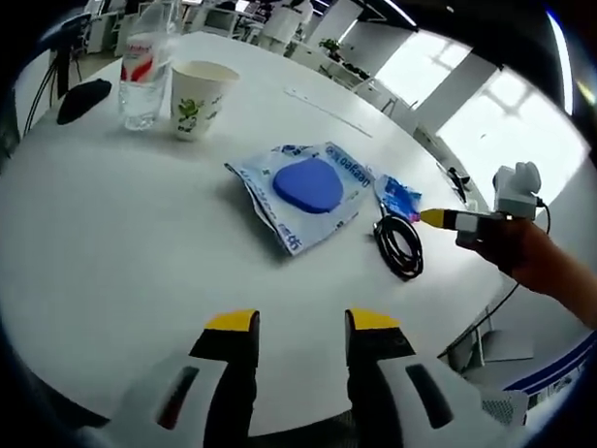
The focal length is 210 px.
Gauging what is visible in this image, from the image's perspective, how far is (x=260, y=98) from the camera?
335 mm

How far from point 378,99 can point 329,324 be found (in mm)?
3783

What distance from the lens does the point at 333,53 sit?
247.6 centimetres

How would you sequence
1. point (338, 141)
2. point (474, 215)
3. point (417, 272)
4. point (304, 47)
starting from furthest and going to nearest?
point (304, 47)
point (338, 141)
point (417, 272)
point (474, 215)

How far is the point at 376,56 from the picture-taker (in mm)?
3324

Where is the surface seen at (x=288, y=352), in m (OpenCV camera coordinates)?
(-0.008, 0.098, 0.135)

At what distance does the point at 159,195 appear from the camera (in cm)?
14.7

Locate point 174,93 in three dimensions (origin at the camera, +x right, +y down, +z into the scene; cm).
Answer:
(-12.1, -12.6, 14.1)

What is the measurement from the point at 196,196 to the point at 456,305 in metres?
0.481

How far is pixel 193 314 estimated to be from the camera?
0.118 meters

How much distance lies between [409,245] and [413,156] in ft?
2.082

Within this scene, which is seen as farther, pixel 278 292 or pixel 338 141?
pixel 338 141

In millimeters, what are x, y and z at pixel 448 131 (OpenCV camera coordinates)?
(2089, -1292, 2069)

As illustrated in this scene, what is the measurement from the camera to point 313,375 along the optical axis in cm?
13.1

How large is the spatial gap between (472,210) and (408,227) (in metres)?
1.436

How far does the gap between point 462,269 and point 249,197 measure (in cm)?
56.5

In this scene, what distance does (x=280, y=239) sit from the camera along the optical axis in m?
0.171

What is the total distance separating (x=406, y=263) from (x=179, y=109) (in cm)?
33.7

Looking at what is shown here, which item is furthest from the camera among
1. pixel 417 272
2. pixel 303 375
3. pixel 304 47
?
pixel 304 47

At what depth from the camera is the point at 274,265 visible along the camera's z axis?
17.2 centimetres

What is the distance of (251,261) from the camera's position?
163 millimetres

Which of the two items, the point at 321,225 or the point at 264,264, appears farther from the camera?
the point at 321,225

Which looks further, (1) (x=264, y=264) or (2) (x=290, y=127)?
(2) (x=290, y=127)
